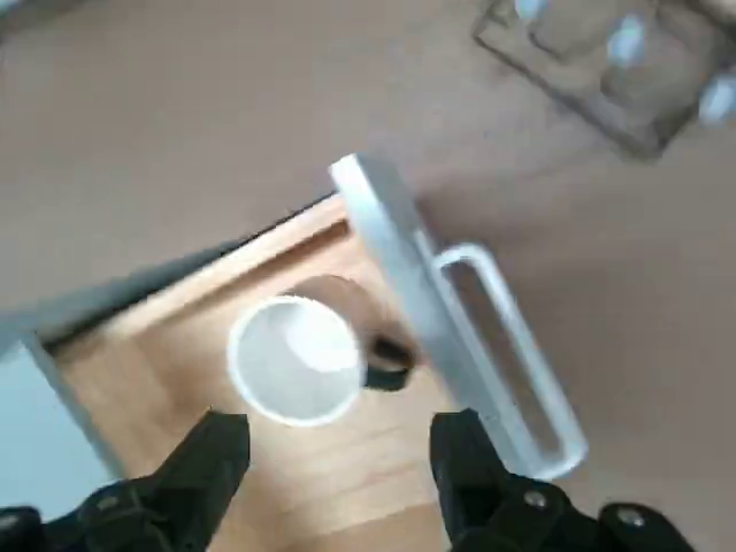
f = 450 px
From the camera's point of view, is the white handle near (545, 465) or the cup near (307, 347) farther away?
A: the cup B: the white handle
A
Would a 30 cm slot accommodate the cup near (307, 347) widthwise?
A: No B: Yes
B
how far away is the white handle near (545, 465) from the cup near (307, 347)
A: 20 cm B: 40 cm C: 80 cm
A
